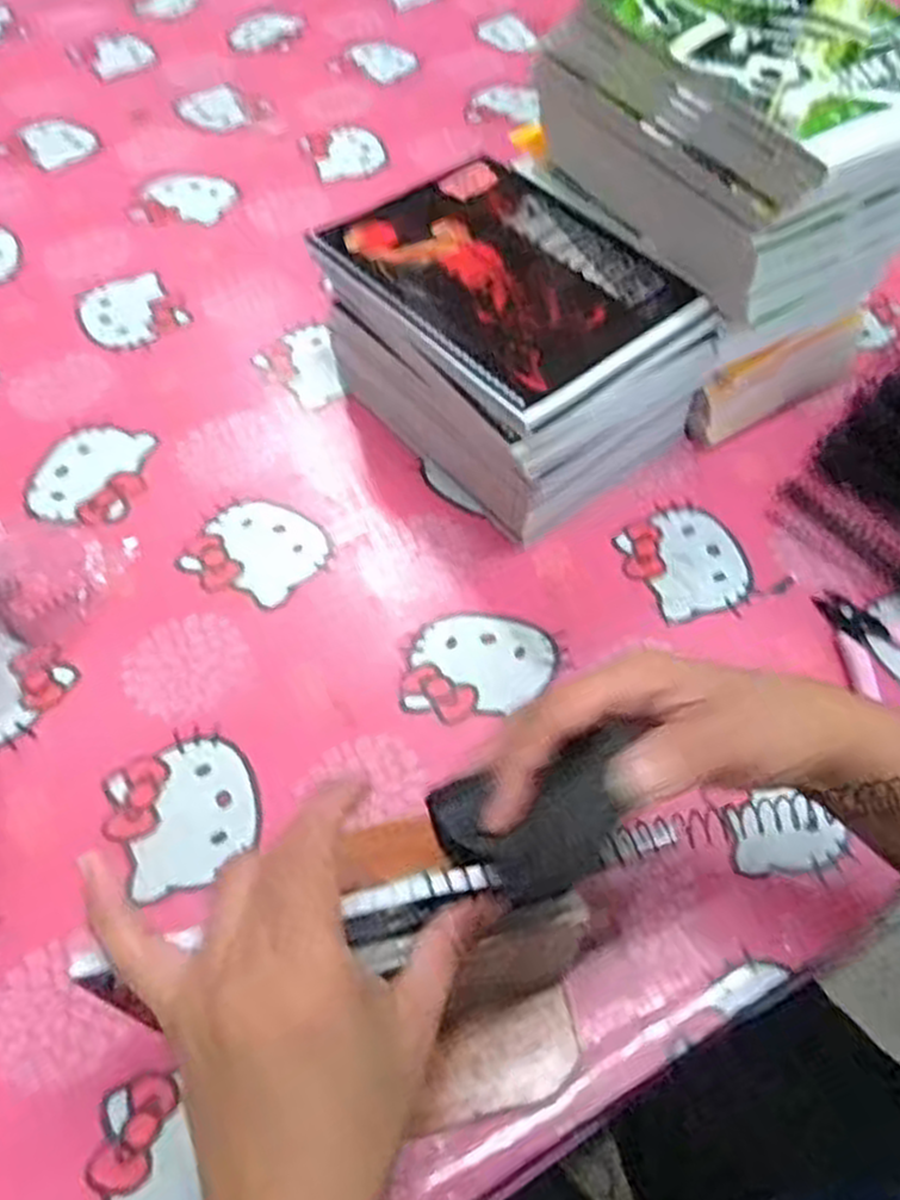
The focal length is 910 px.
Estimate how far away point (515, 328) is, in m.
0.52
